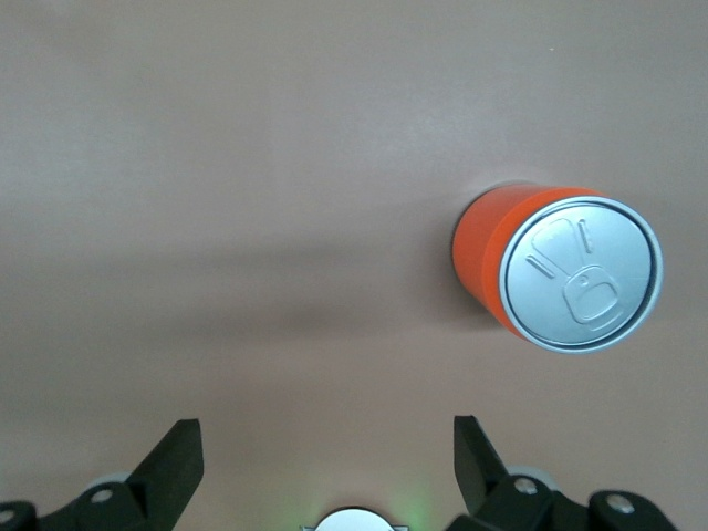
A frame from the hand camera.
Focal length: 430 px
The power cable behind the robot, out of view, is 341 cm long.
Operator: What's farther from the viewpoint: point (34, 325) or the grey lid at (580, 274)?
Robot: point (34, 325)
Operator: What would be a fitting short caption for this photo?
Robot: Orange can on a plain surface
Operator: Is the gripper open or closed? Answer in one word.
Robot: Open
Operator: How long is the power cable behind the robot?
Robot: 341 cm
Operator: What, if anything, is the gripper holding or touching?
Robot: The gripper isn't holding or touching anything.
